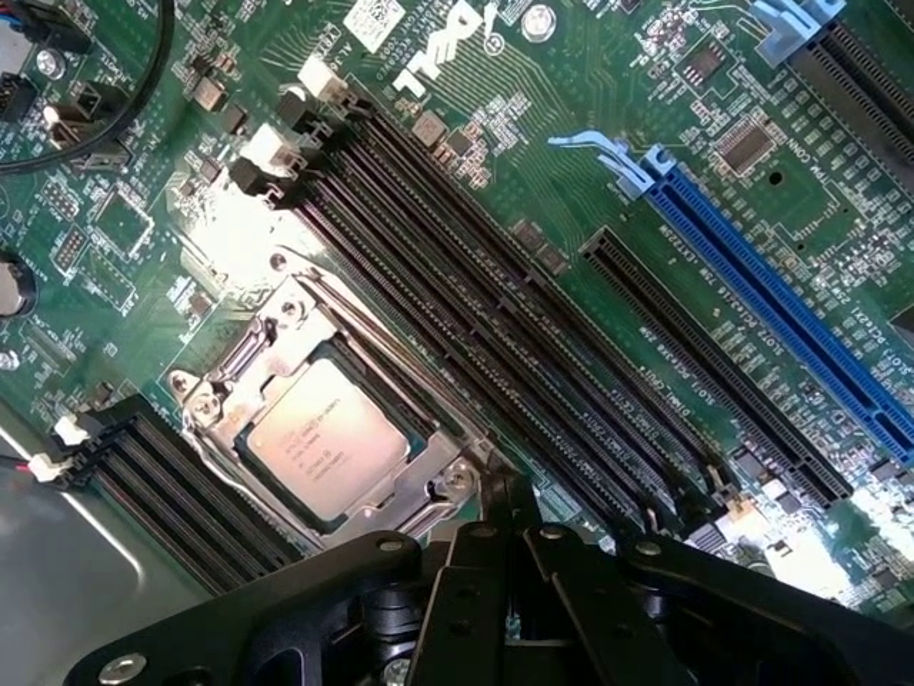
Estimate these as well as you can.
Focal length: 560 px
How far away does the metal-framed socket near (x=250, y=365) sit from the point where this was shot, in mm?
approximately 169 millimetres
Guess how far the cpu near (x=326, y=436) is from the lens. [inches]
approximately 6.6 inches
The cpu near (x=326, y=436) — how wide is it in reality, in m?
approximately 0.038 metres
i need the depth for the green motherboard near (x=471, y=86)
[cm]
approximately 14.0 centimetres
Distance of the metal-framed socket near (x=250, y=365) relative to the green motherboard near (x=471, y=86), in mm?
approximately 101 millimetres
